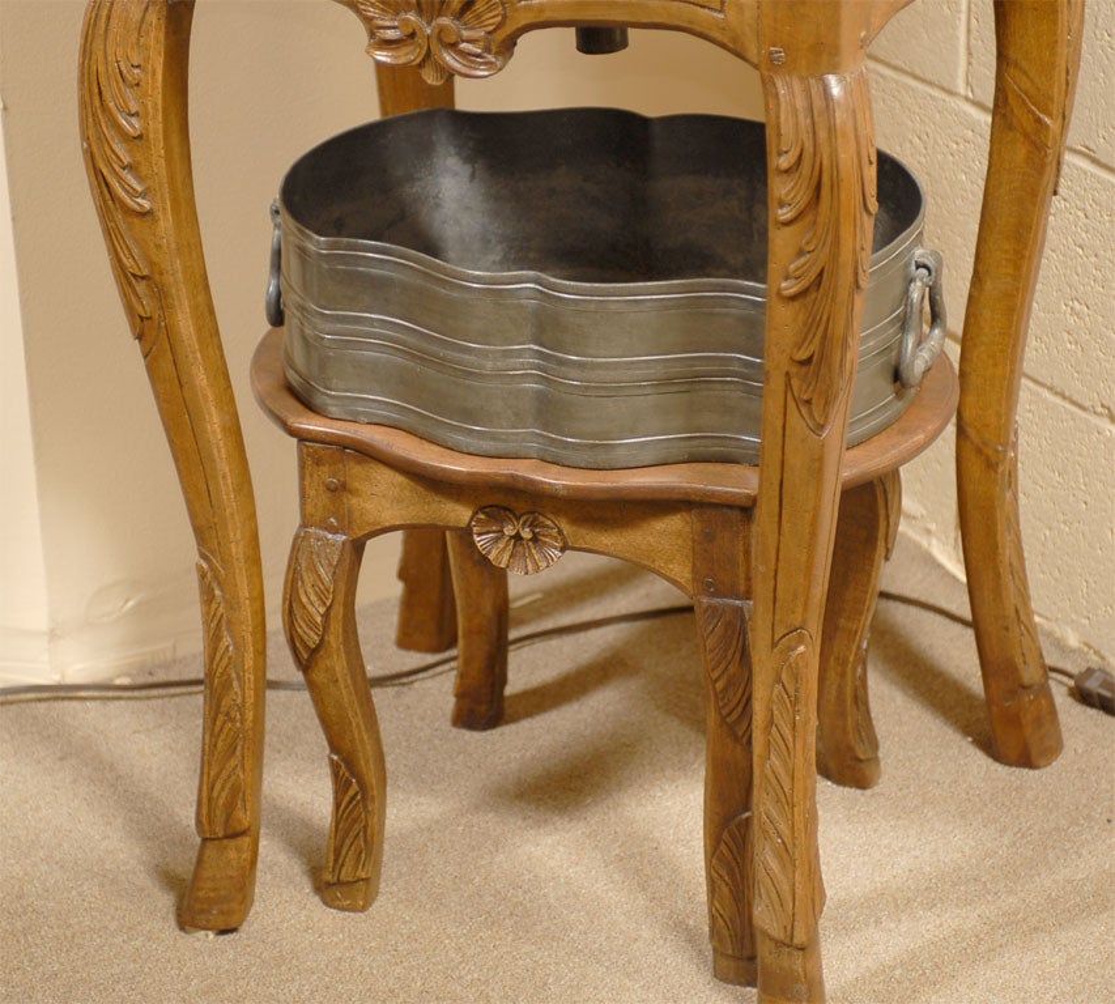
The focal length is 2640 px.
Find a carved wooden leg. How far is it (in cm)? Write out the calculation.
Pixel: (805, 447)
Opposite edges: (782, 996), (821, 8)
Apparent size = sqrt((821 - 782)^2 + (996 - 8)^2) = 989 px
True size ≈ 63.6 cm
Distance from the camera = focal length * true size / apparent size = 2640 * 63.6 / 989 = 169.8 cm
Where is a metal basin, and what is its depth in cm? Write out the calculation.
Pixel: (557, 286)
Opposite edges: (275, 266), (918, 307)
Apparent size = sqrt((918 - 275)^2 + (307 - 266)^2) = 644 px
True size ≈ 45.2 cm
Distance from the camera = focal length * true size / apparent size = 2640 * 45.2 / 644 = 185.3 cm
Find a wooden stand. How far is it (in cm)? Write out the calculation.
Pixel: (535, 540)
Opposite edges: (299, 530), (864, 713)
Apparent size = sqrt((864 - 299)^2 + (713 - 530)^2) = 594 px
True size ≈ 42.5 cm
Distance from the camera = focal length * true size / apparent size = 2640 * 42.5 / 594 = 188.9 cm
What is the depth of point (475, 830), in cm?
217.2
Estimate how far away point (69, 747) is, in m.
2.293
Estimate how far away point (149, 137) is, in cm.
179.7
